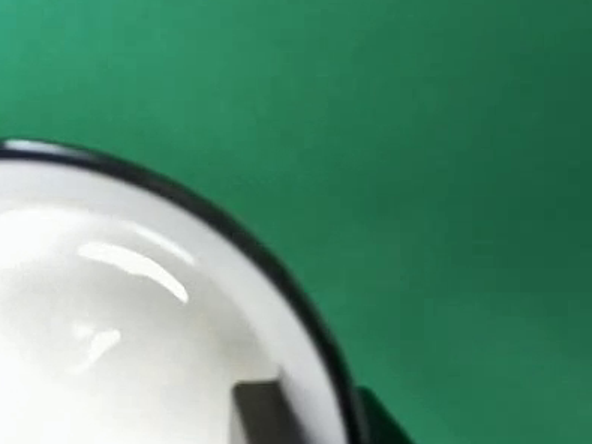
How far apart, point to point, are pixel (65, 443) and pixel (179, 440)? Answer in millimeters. 21 mm.
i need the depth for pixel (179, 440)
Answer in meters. 0.204 m.
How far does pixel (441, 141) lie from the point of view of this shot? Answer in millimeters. 238 mm.
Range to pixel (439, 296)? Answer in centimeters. 23.8 cm.
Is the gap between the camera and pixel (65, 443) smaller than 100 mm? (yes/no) No.
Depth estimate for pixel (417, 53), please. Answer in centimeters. 23.7 cm.
